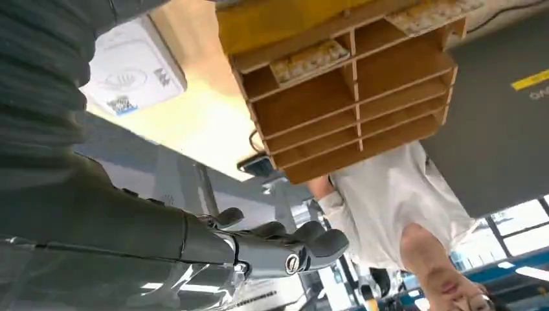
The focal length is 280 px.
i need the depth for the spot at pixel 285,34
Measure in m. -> Seen from the camera, the spot at pixel 285,34 lies at a depth of 0.229 m.
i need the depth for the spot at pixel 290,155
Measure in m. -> Seen from the camera, the spot at pixel 290,155 lies at a depth of 0.319 m.
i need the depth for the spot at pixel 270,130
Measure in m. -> Seen from the camera, the spot at pixel 270,130 lies at a depth of 0.284 m.
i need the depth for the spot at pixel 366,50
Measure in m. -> Seen from the camera, the spot at pixel 366,50 lies at a depth of 0.239 m.
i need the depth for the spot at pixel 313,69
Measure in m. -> Seen from the camera, the spot at pixel 313,69 lies at a depth of 0.200 m.
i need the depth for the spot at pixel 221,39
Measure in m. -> Seen from the camera, the spot at pixel 221,39 lies at a depth of 0.238 m.
